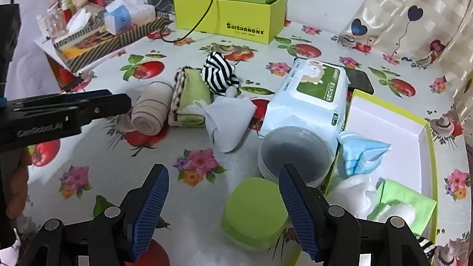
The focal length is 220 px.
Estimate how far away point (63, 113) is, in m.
0.118
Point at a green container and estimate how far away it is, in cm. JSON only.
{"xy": [255, 217], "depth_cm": 15.1}
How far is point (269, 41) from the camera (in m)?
0.495
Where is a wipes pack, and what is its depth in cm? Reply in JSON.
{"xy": [311, 98], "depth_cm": 24.5}
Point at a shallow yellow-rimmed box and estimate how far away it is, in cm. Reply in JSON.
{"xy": [245, 21], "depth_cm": 48.2}
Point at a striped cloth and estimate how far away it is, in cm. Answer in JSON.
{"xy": [217, 72], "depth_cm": 31.5}
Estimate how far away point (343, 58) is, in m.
0.455
